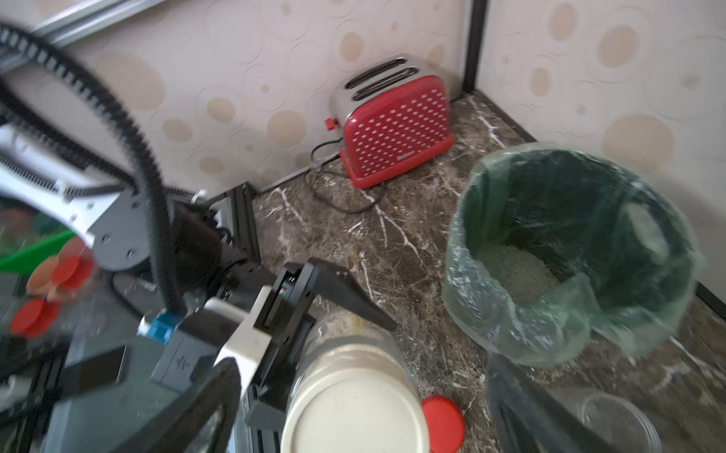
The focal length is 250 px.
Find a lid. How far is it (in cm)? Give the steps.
Pixel: (354, 411)
Edge pixels: (292, 402), (419, 402)
Apparent span = 419 - 292 = 127 px
Real span: about 7.0 cm
Distance from the camera = focal length * real span / apparent span = 250 * 7.0 / 127 = 13.8 cm
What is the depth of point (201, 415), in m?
0.076
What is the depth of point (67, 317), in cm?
65.6
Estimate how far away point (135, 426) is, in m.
0.495
